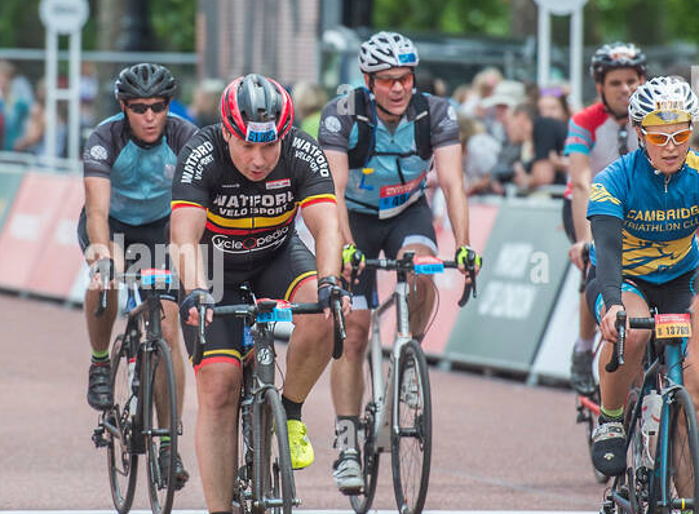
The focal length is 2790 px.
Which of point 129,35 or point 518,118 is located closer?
point 518,118

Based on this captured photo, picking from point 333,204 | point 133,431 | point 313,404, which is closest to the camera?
point 333,204

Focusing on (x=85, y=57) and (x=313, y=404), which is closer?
(x=313, y=404)

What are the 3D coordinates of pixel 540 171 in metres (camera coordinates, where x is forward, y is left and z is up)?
(20.09, -1.36, 0.61)

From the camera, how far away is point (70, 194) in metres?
24.6

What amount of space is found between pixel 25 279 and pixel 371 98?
1295cm

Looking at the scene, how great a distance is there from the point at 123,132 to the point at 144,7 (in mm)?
27581

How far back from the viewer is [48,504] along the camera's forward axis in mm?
12404

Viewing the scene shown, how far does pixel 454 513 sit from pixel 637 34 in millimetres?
40431

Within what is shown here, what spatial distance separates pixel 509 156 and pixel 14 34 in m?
49.5

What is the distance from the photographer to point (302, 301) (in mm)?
10200

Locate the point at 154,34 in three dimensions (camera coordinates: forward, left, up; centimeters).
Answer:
(4378, 306, 350)

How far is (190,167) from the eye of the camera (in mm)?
9942

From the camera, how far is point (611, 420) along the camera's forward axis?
34.6 ft

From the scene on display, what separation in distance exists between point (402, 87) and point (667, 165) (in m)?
2.47

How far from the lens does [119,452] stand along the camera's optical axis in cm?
1235

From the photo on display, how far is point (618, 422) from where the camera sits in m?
10.5

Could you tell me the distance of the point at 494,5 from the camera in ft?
152

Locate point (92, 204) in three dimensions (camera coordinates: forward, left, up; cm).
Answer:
(1211, 112, 23)

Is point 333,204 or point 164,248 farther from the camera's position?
point 164,248

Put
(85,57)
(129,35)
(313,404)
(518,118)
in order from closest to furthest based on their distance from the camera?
(313,404) < (518,118) < (85,57) < (129,35)

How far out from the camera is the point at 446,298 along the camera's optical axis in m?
19.7

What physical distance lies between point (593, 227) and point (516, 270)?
8.80 m
